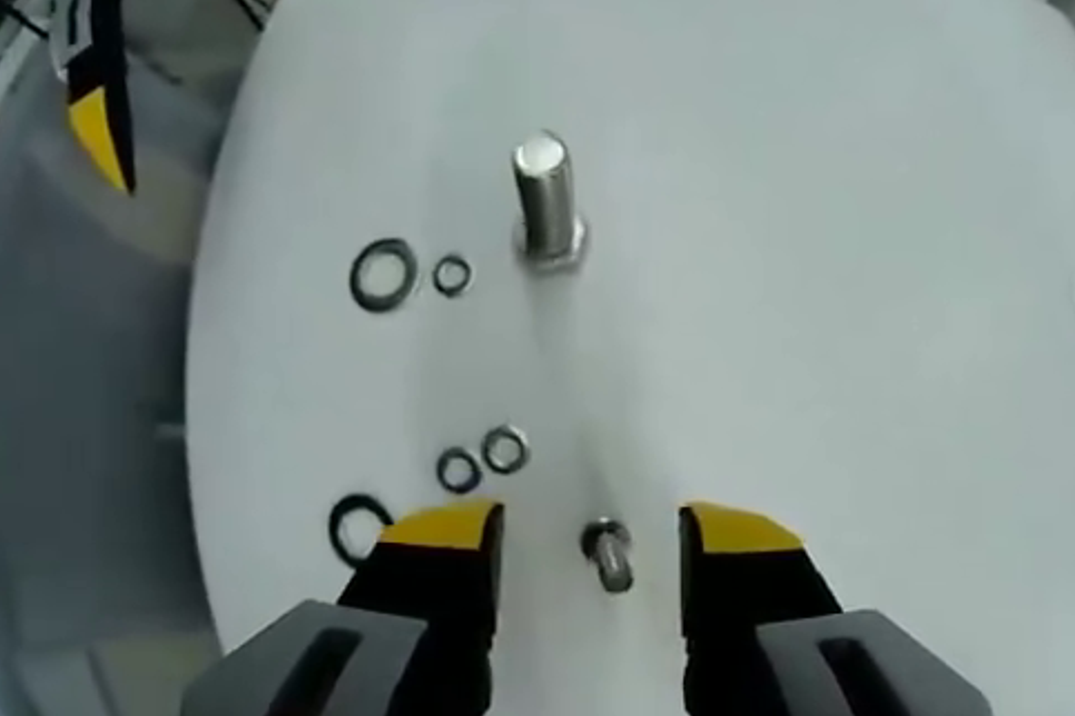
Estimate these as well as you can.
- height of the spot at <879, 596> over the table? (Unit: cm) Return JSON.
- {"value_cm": 0.0}
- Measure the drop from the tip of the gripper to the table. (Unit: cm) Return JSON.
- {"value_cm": 5.1}
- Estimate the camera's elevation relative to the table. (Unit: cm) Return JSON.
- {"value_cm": 19.0}
